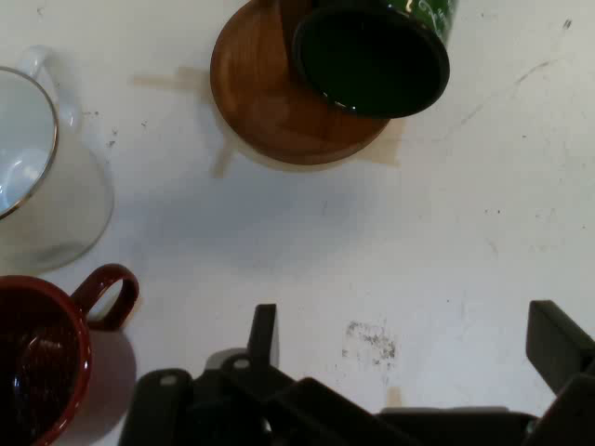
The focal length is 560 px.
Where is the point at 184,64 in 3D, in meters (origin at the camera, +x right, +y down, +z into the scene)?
(-0.092, -0.128, 0.457)

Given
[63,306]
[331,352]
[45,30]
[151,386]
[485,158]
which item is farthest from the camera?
[45,30]

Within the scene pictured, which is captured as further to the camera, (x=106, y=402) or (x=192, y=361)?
(x=192, y=361)

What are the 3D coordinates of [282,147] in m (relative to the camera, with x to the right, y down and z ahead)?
(-0.012, -0.056, 0.413)

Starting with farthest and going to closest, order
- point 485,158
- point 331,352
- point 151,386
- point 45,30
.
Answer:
point 45,30 > point 485,158 > point 331,352 > point 151,386

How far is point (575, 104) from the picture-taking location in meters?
0.412

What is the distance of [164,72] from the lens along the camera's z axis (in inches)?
17.96

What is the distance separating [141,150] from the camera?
43.4cm

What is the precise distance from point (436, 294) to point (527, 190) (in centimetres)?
9.9

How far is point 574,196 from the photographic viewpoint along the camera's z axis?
1.276 feet

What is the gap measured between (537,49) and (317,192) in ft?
0.660

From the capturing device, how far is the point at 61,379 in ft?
1.229

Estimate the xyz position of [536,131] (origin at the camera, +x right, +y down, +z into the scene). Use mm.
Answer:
(172, -66, 408)

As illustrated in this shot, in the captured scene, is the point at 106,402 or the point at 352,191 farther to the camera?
the point at 352,191

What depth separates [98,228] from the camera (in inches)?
15.95

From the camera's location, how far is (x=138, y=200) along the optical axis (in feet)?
1.378

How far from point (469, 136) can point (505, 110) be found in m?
0.033

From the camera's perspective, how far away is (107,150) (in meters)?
0.436

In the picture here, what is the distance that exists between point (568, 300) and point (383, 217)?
0.130 meters

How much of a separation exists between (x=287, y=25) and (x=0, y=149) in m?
0.190

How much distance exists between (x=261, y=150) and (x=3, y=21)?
265 millimetres

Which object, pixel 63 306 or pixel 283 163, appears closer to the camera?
pixel 63 306

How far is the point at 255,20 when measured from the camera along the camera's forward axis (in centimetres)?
44.7
